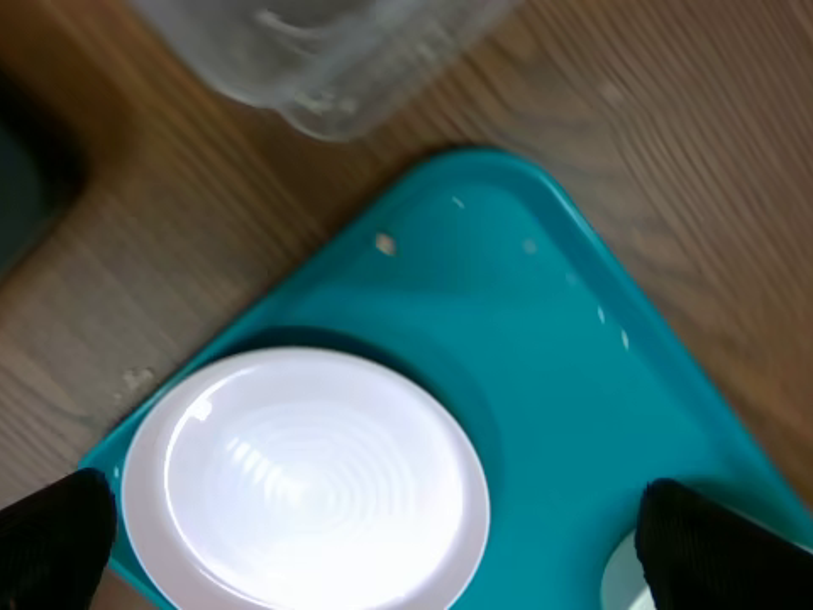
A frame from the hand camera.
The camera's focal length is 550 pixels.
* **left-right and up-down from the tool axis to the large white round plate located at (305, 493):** left 0.038 m; down 0.147 m
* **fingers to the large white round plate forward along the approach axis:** 0.149 m
